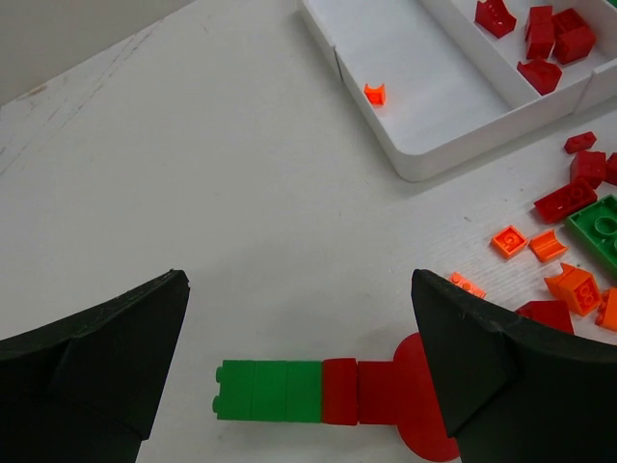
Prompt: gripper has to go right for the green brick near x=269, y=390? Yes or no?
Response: no

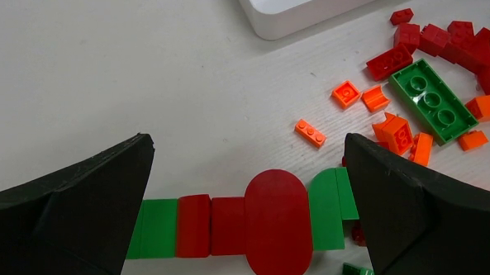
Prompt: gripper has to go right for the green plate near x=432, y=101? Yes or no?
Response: yes

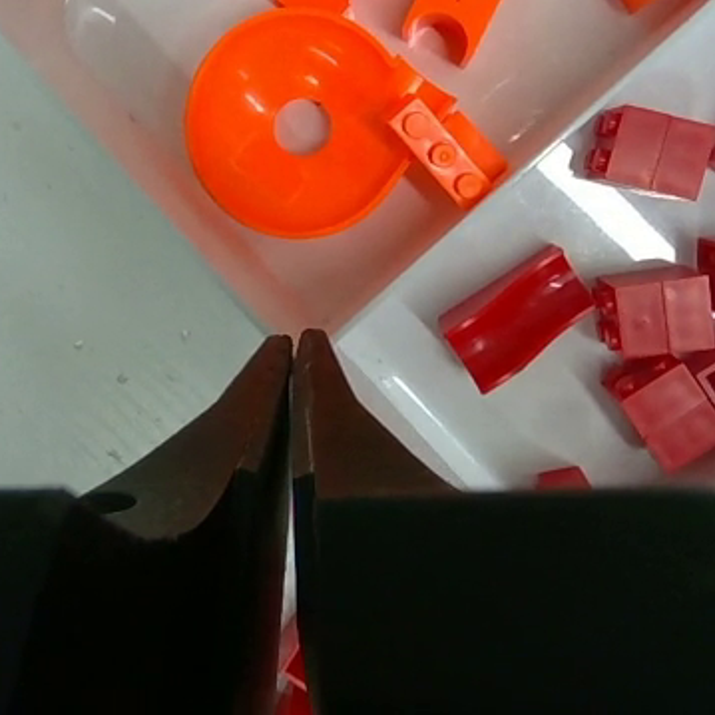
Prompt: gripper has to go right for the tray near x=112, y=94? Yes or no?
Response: no

